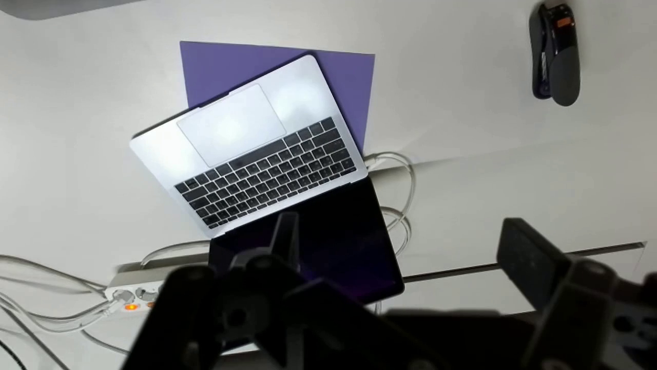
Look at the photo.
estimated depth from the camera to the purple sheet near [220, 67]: 51.0 centimeters.
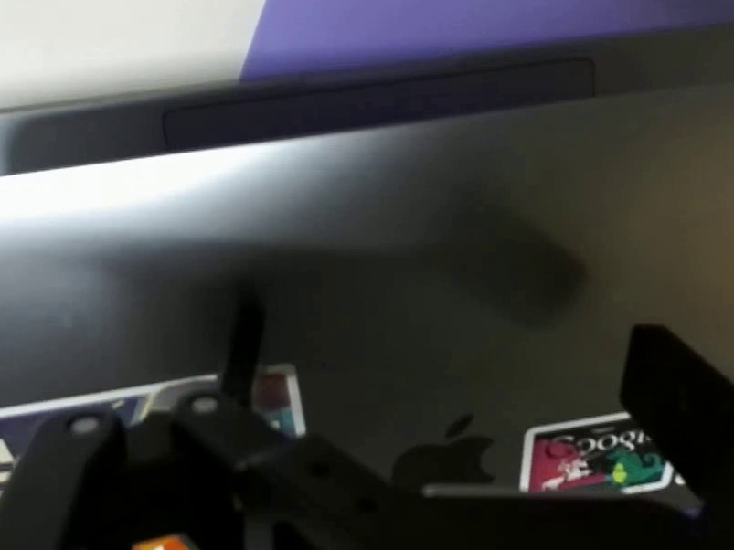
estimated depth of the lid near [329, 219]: 15.4 centimeters.
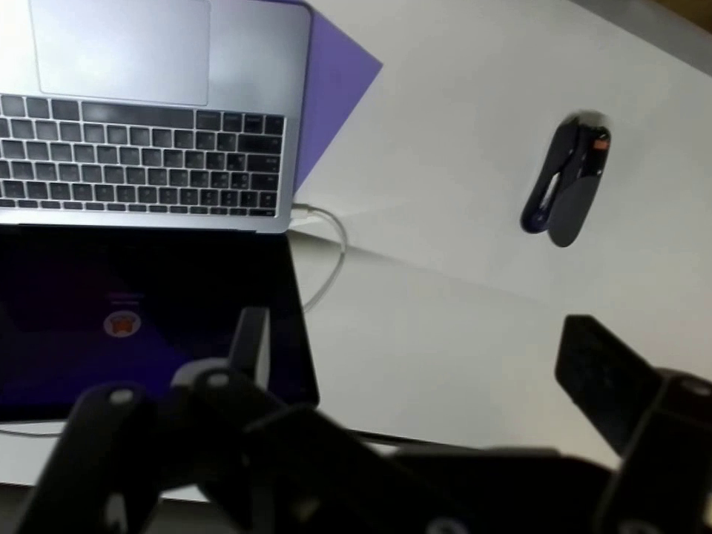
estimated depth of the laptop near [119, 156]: 47.6 centimeters.
